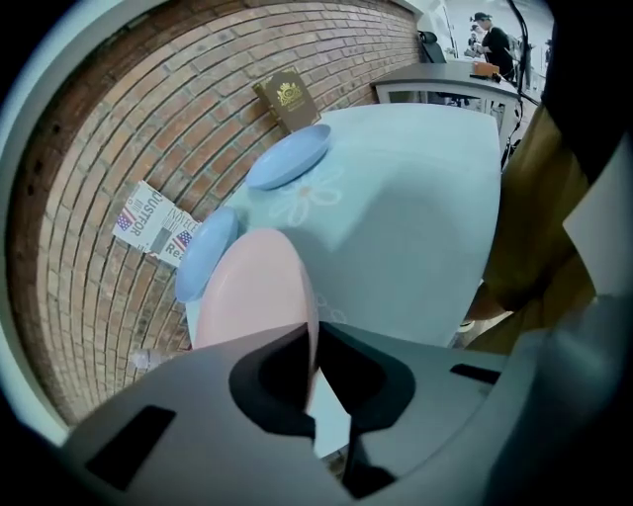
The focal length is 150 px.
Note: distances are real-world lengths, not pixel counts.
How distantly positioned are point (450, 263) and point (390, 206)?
0.329ft

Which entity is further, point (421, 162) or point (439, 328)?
point (421, 162)

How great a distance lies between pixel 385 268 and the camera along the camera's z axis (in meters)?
0.15

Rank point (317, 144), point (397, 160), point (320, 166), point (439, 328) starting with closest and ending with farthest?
point (439, 328)
point (397, 160)
point (320, 166)
point (317, 144)

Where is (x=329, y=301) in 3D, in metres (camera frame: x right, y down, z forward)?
(0.016, 0.057, 0.160)

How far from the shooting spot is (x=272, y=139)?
0.48 m

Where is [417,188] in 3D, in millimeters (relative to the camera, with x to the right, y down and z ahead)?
(138, -84, 171)

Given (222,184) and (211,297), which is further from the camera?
(222,184)

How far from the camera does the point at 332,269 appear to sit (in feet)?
0.58

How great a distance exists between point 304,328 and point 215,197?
0.54 meters

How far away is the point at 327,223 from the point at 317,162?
0.611ft

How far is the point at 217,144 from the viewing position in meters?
0.37

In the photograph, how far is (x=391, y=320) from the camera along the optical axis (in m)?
0.12

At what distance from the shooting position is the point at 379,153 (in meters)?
0.24

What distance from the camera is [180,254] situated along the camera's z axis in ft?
1.31

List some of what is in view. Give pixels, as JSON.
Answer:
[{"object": "brown box", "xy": [288, 96]}, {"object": "pink plate", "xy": [251, 292]}]

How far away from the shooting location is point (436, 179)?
0.536ft

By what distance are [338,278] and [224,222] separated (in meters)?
0.34
